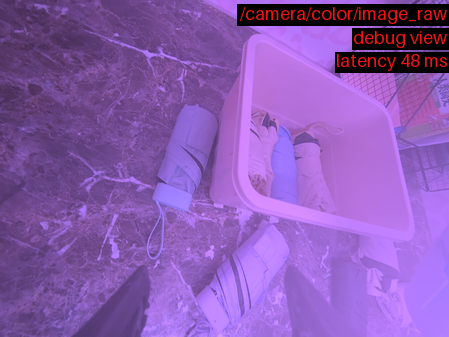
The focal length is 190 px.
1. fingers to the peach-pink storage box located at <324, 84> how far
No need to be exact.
Around 31 centimetres
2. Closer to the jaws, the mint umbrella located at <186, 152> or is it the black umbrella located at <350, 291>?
The mint umbrella
